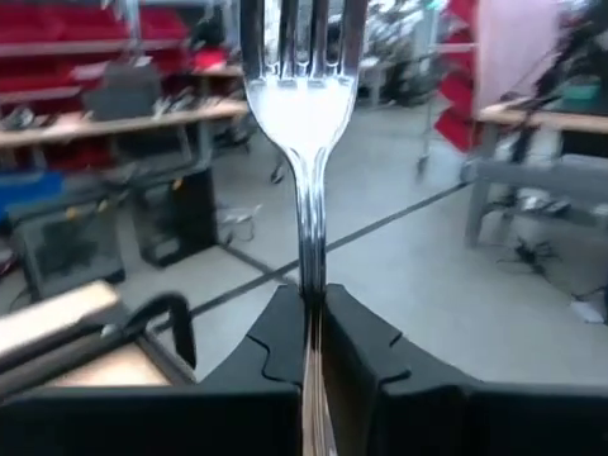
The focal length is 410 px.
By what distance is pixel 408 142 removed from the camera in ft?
15.95

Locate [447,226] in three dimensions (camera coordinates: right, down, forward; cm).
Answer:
(95.1, -1.2, 281.9)

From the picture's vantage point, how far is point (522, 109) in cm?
215.2

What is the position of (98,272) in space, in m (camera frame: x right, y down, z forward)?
(-1.127, 0.246, 2.141)

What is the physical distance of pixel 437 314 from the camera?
1.94 metres

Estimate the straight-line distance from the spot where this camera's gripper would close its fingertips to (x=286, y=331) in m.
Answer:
0.03

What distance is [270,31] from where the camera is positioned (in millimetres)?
103

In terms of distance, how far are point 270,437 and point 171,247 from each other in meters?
2.46

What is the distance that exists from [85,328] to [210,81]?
3.70 m

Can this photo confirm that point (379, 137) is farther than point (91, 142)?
Yes

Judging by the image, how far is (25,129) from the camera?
7.868 feet

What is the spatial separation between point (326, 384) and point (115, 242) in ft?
7.58

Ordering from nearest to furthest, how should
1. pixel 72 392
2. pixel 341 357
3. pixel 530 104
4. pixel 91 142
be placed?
pixel 72 392, pixel 341 357, pixel 530 104, pixel 91 142

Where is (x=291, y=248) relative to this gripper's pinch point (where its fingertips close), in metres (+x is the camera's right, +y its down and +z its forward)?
(-0.082, 0.110, 2.418)

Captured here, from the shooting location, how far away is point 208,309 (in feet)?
6.45

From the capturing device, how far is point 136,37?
3.51 metres

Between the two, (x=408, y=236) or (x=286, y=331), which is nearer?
(x=286, y=331)

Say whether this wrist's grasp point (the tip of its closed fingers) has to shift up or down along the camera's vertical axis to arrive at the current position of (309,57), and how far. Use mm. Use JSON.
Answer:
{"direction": "up", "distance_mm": 62}

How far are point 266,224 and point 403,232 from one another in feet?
3.01

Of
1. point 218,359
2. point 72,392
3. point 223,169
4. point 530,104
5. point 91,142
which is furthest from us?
point 223,169

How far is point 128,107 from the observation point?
265.9cm

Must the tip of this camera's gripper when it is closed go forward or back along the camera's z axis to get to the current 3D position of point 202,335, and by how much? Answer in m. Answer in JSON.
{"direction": "forward", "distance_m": 1.682}

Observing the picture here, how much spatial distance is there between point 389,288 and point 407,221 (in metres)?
0.88

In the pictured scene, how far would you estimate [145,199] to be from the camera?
2165mm

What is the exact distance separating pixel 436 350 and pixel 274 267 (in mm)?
971

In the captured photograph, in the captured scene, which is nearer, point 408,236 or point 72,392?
point 72,392

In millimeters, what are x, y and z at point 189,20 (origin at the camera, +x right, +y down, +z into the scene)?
(-1233, -2217, 4277)
